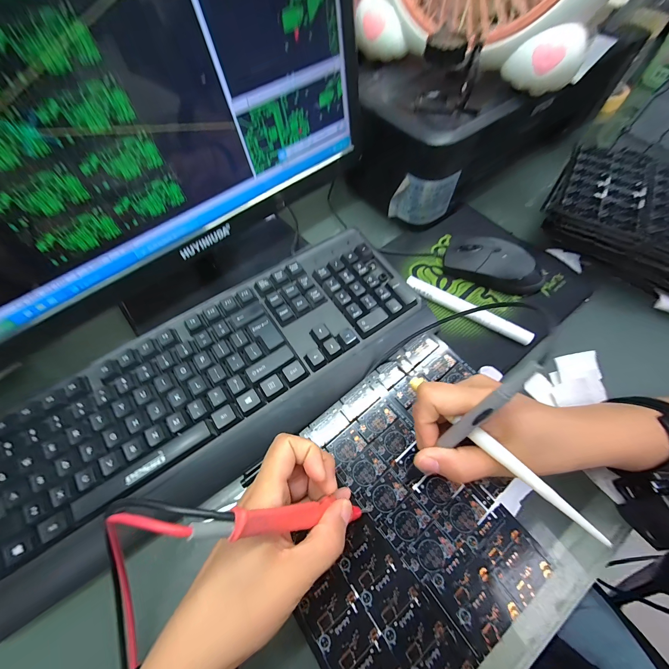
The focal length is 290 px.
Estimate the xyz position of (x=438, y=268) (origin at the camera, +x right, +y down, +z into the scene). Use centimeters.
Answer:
(13.0, -8.2, 36.8)

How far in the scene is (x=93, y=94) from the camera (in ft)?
0.644

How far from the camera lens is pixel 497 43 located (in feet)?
0.977

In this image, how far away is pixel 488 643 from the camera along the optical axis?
7.66 inches

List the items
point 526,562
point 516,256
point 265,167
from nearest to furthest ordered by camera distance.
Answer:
point 526,562
point 265,167
point 516,256

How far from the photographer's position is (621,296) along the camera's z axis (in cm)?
34.8

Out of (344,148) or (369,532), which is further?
(344,148)

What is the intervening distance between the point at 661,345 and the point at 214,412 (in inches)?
18.39

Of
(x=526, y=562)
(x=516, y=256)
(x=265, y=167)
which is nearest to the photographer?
(x=526, y=562)

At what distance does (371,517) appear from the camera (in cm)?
23.1

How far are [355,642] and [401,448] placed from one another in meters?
0.130

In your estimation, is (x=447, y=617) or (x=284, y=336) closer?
(x=447, y=617)

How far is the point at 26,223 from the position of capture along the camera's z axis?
212 millimetres

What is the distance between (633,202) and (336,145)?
337 mm

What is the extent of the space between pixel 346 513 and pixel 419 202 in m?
0.341

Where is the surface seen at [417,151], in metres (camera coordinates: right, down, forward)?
(0.089, -0.196, 0.313)

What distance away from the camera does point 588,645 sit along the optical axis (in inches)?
13.24

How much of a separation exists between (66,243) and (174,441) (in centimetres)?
18.2

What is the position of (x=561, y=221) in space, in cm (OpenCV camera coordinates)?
(25.6, -12.7, 33.1)

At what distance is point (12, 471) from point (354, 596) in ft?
0.933

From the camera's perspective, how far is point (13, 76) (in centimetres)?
17.2

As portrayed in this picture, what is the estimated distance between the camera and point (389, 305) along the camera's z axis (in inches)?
12.20

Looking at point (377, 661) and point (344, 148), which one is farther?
point (344, 148)
